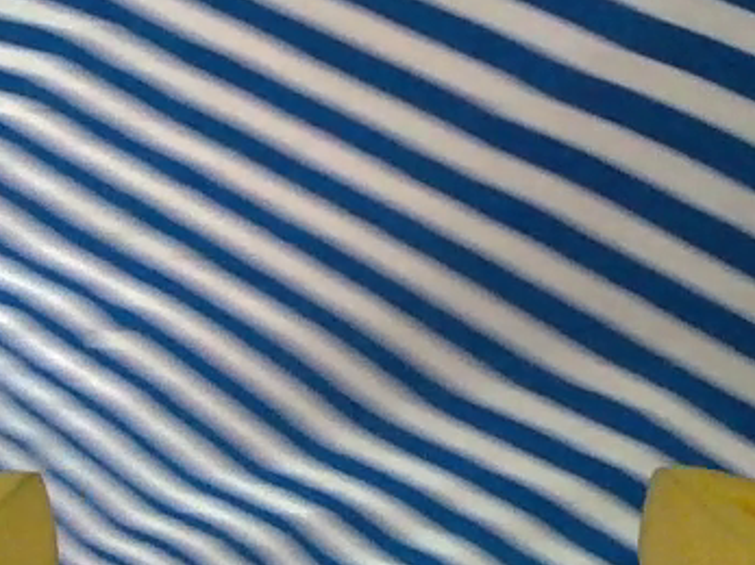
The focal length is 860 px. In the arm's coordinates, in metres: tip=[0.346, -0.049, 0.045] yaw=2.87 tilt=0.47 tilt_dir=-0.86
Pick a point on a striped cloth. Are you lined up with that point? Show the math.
Striped cloth: pixel (338, 196)
Where the gripper would land: (437, 388)
Error right in the image ≈ -0.015 m
Error up in the image ≈ 0.027 m
Image right, in the arm's axes = (cos(yaw), sin(yaw)) = (cos(2.87), sin(2.87)) = (-0.963, 0.268)
Image up, in the arm's axes = (-sin(yaw), cos(yaw)) = (-0.268, -0.963)
Move = error right × image right + error up × image up = -0.015 × (-0.963, 0.268) + 0.027 × (-0.268, -0.963) = (0.007, -0.030) m
Goal = tip + move = (0.346, -0.049) + (0.007, -0.030) = (0.353, -0.079) m
Distance to move = √(0.007² + (-0.030)²) = 0.031 m
Lined up (within 0.02 m)? 0.031 ≥ 0.02, so no
